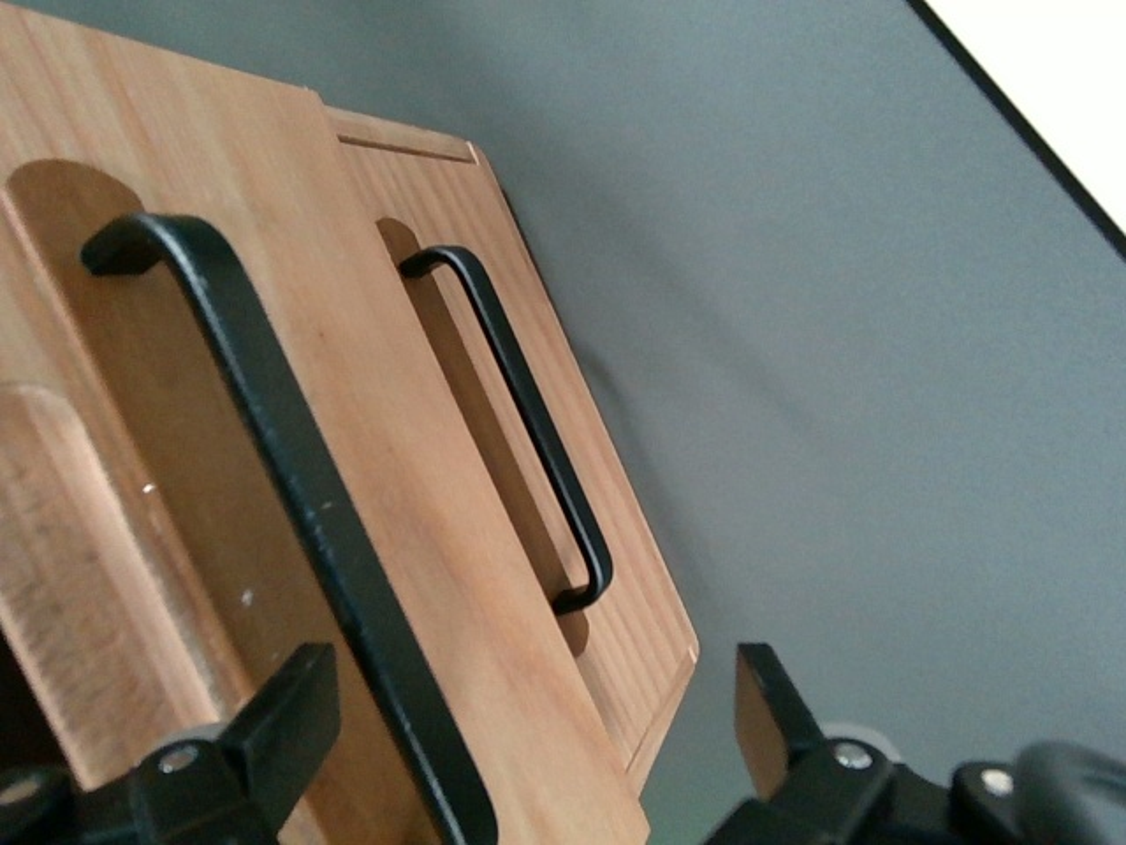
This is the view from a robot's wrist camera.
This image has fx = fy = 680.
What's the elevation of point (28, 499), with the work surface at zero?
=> 31.1 centimetres.
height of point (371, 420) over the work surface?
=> 21.9 centimetres.
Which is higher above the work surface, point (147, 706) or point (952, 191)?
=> Point (147, 706).
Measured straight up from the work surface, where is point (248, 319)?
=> 27.5 centimetres.
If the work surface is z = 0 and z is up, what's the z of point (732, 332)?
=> 0.0 centimetres.
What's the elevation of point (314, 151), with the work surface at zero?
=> 19.2 centimetres.
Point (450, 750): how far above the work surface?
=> 27.5 centimetres.
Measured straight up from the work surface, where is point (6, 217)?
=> 29.4 centimetres.
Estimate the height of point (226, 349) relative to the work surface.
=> 28.3 centimetres.
